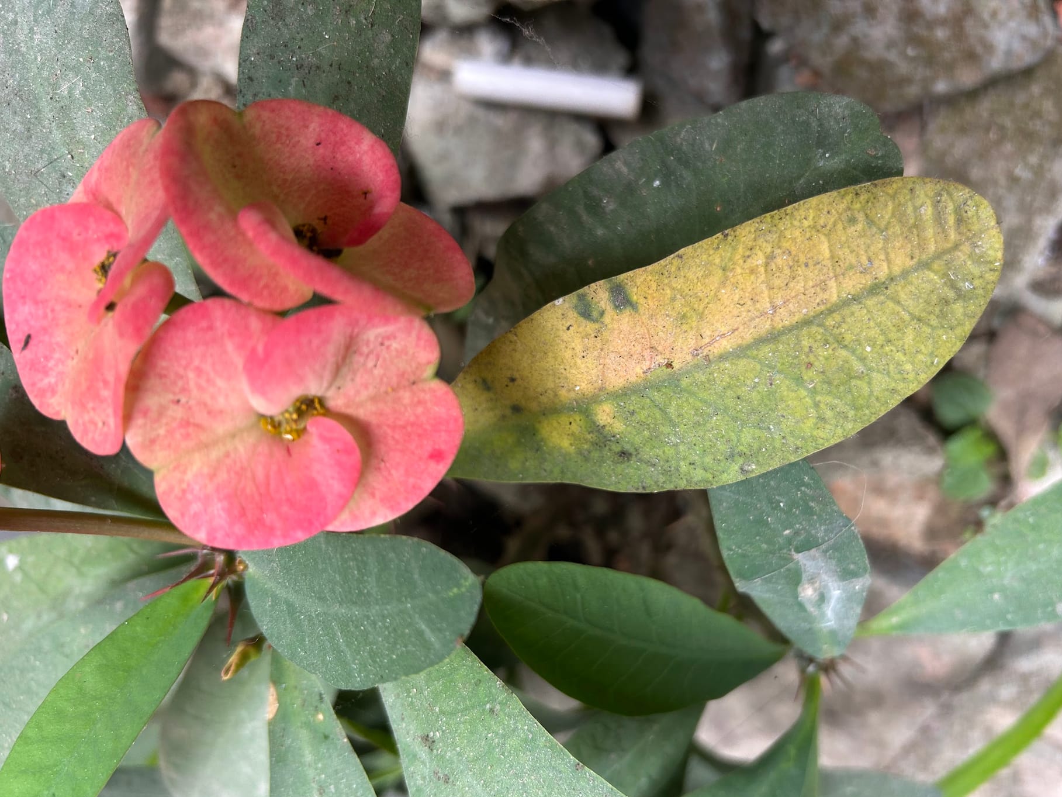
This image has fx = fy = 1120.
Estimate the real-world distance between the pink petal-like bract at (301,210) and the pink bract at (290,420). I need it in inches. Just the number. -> 1.1
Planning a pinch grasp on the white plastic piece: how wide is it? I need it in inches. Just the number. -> 0.4
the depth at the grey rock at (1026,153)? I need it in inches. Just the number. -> 9.8
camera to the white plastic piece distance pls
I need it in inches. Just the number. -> 10.7
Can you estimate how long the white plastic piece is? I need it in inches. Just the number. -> 1.8
